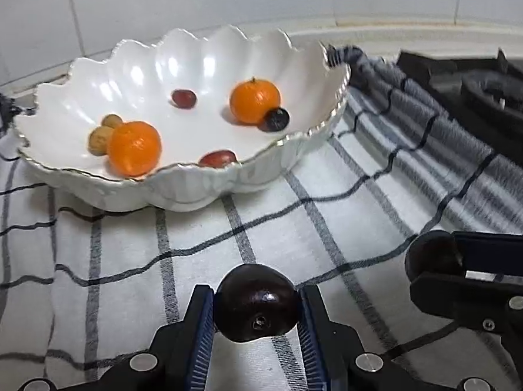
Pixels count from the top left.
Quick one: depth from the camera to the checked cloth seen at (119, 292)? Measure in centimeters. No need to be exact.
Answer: Estimated at 21cm.
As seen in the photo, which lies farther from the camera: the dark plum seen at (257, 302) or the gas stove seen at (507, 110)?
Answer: The gas stove, I'd say.
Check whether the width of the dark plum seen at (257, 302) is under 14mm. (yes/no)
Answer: no
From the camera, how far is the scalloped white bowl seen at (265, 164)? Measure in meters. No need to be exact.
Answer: The depth is 0.21m.
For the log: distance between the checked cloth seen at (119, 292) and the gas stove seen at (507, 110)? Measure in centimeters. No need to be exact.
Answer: 35cm
